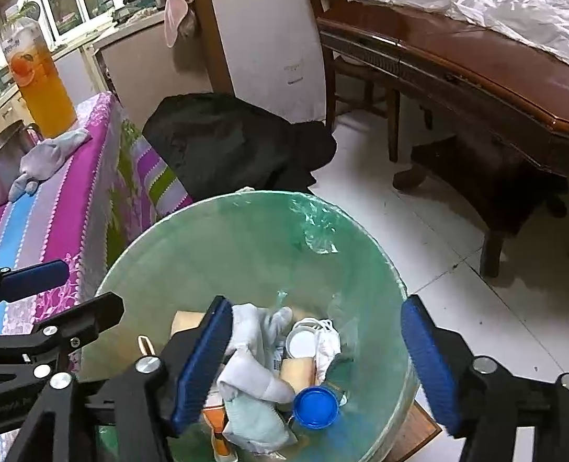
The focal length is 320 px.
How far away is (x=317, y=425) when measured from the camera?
0.245 metres

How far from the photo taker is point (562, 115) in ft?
0.837

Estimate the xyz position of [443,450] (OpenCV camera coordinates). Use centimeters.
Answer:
(39.5, 58.6, 62.0)

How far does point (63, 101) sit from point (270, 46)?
3.653 ft

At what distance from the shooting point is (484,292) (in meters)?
0.881

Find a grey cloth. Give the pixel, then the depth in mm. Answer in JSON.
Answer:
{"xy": [49, 159], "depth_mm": 399}

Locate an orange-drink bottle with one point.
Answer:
(41, 91)

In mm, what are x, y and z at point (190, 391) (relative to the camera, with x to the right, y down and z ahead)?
(-26, 43, 76)

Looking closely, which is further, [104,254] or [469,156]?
[469,156]

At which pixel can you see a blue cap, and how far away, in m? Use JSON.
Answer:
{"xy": [316, 405], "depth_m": 0.255}

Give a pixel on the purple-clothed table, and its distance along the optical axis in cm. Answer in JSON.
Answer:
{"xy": [72, 195], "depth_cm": 35.1}

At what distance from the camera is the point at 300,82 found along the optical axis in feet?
5.072

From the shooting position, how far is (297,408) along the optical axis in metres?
0.256

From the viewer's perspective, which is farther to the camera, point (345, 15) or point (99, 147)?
point (345, 15)

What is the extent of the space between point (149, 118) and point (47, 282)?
1.580m

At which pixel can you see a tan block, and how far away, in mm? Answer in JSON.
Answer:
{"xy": [296, 371], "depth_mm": 282}

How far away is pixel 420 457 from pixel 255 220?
2.570ft

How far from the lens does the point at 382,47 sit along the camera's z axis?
497mm

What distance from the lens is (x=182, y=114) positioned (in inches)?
55.87

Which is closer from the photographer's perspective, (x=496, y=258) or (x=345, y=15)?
(x=345, y=15)

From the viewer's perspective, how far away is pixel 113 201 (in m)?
0.441

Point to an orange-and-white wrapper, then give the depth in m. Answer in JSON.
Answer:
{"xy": [219, 431], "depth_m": 0.227}

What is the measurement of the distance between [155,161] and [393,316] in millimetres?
761
